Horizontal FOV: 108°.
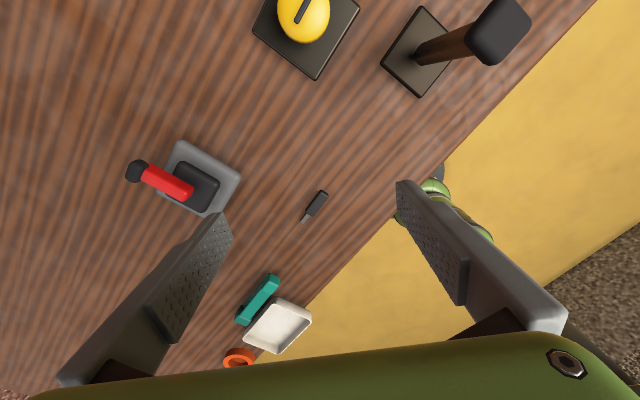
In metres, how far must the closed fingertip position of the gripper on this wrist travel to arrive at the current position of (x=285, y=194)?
0.220

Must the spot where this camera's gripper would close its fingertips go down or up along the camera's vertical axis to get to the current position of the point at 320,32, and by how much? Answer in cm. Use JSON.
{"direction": "up", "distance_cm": 17.6}

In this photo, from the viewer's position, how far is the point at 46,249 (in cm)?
40.0

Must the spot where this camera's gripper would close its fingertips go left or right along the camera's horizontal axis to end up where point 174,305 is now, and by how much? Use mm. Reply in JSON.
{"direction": "left", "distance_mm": 51}

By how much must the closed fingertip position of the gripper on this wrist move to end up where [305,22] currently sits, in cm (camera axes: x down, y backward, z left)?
(-18.1, -8.4, 0.8)

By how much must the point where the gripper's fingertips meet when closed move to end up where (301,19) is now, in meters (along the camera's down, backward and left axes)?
(-0.183, -0.083, 0.012)

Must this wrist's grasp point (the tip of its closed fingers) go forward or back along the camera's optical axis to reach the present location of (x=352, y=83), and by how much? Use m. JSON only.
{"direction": "forward", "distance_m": 0.149}

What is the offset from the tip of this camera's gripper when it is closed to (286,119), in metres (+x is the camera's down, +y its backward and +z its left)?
(-0.115, -0.167, 0.039)

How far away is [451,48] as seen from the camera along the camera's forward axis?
0.645 feet

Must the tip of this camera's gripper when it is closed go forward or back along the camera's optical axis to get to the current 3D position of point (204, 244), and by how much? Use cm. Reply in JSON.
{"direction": "back", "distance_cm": 2.6}

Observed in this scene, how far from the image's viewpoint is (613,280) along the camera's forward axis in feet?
4.026

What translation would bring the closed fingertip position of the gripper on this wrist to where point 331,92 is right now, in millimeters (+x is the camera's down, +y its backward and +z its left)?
(-144, -154, -20)

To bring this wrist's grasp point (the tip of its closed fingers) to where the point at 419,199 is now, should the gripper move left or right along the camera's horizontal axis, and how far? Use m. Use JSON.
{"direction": "right", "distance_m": 0.053}

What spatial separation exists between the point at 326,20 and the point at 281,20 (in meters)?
0.044

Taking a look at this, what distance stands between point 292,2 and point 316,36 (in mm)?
35

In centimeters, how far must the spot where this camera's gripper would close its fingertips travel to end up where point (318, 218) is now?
23.4

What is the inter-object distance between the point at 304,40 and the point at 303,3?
0.095 feet

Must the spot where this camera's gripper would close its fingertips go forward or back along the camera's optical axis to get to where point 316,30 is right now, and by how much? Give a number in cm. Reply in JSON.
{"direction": "forward", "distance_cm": 8.9}

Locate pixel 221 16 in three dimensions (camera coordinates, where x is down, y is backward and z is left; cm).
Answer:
(-20.6, -26.5, 11.1)

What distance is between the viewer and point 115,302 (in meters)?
0.455
